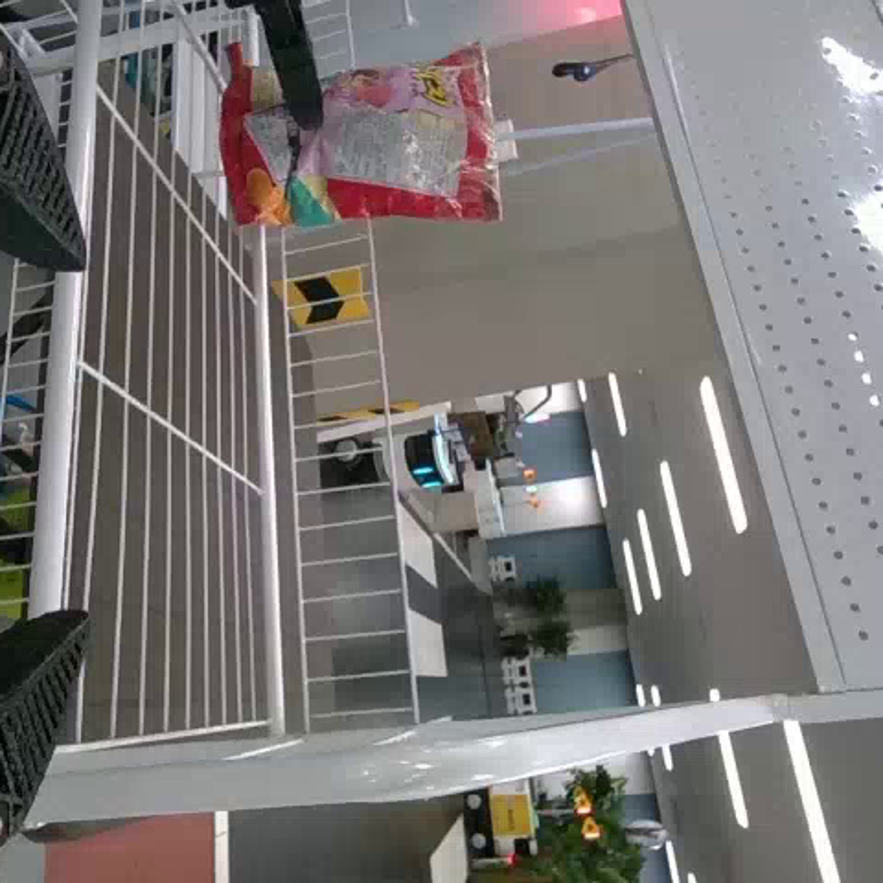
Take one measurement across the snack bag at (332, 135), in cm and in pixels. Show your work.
True size ~ 21.0 cm
Opposite edges: (221, 135), (493, 135)
Size in pixels = 493 - 221 = 272 px
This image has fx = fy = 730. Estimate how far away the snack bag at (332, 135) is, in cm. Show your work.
Distance from the camera = focal length * true size / size in pixels = 730 * 21.0 / 272 = 56.4 cm
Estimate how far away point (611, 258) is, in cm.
171.9
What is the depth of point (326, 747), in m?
0.445
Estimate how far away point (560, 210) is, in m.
1.708
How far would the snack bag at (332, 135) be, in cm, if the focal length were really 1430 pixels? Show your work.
Distance from the camera = focal length * true size / size in pixels = 1430 * 21.0 / 272 = 110.4 cm
